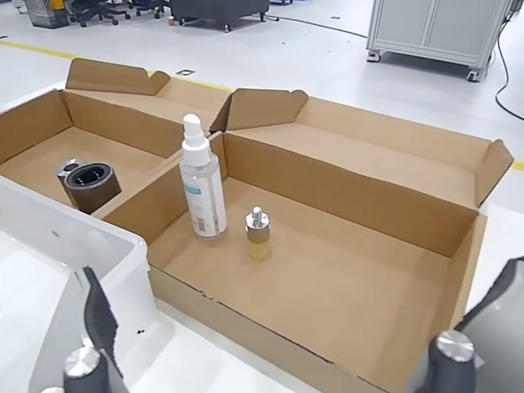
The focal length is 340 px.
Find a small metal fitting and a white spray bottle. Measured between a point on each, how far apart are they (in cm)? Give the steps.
Small metal fitting: pixel (259, 233), depth ≈ 34.9 cm
White spray bottle: pixel (199, 185), depth ≈ 34.0 cm
Difference in the image plane ≈ 7.6 cm
Depth difference = 34.9 - 34.0 = 0.9 cm
Straight-line distance = √(difference in the image plane² + depth difference²) = √(7.6² + 0.9²) = 7.7 cm
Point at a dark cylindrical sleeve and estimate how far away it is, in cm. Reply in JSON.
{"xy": [90, 188], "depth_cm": 35.4}
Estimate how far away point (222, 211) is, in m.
0.382
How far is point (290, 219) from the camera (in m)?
0.420
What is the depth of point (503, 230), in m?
0.408
